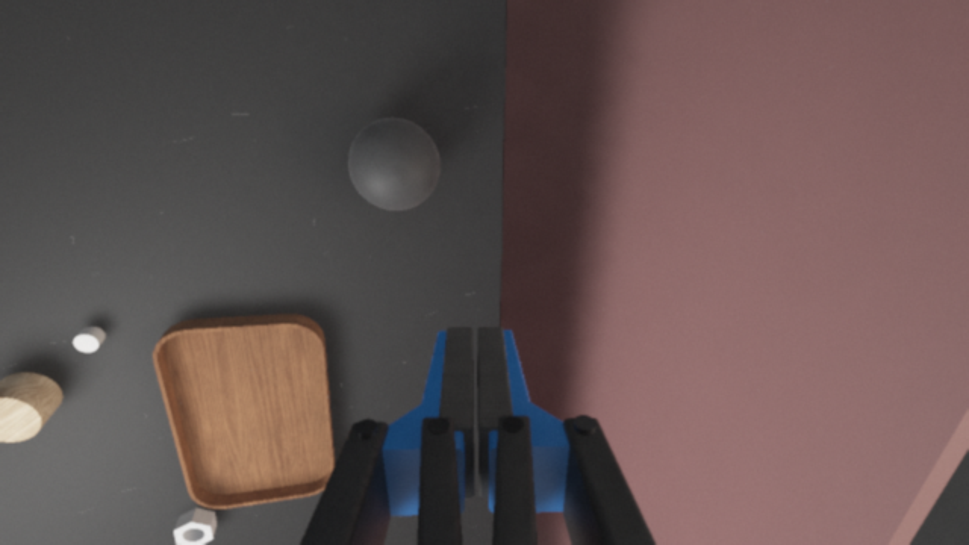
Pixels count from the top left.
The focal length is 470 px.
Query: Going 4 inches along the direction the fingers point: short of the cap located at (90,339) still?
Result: Yep
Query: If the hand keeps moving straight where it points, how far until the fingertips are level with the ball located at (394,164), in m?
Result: It's 0.201 metres.
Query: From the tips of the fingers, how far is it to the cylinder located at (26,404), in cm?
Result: About 41.7 centimetres from the cylinder located at (26,404).
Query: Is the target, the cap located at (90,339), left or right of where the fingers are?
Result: Left, that's it.
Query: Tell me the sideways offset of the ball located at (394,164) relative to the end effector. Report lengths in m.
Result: Roughly 0.053 metres to the left.
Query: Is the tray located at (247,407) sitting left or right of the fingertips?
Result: Left, judging by the image.
